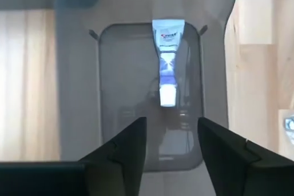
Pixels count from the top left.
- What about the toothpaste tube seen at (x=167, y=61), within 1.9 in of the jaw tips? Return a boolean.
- false
